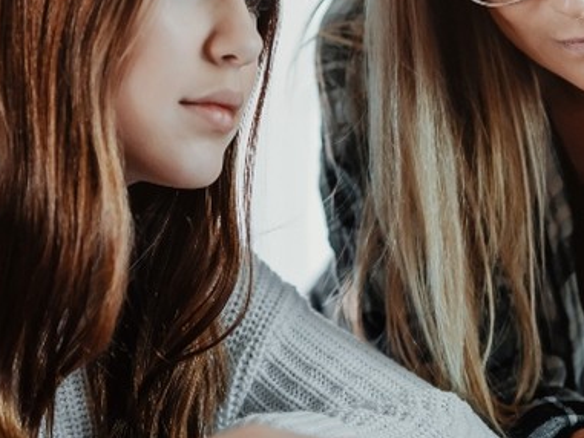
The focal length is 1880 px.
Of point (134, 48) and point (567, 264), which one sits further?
point (567, 264)

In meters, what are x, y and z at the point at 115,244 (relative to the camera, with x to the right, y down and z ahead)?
(-0.11, 0.02, 1.20)

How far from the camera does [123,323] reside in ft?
4.51

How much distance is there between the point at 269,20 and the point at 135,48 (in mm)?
211

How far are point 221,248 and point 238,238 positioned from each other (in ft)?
0.06

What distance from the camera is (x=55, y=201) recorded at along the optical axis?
3.90 ft

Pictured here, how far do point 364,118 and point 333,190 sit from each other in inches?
3.3

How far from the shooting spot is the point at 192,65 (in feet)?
4.17

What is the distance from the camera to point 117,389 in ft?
4.44

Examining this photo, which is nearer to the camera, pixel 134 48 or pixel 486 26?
pixel 134 48

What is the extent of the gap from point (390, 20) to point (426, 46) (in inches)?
1.6

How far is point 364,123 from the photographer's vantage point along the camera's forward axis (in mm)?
1710

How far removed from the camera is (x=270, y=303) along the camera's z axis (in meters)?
1.44

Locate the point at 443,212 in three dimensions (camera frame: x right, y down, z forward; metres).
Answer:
(0.13, -0.01, 1.64)

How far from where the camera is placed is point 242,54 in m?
1.29

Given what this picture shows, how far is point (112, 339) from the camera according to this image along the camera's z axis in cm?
136

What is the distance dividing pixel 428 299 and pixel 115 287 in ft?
1.61

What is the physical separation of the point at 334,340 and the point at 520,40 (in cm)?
36

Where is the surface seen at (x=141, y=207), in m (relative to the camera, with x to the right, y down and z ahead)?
(-0.11, -0.01, 1.42)

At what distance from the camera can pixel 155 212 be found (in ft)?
4.66

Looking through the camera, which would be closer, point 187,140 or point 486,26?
point 187,140
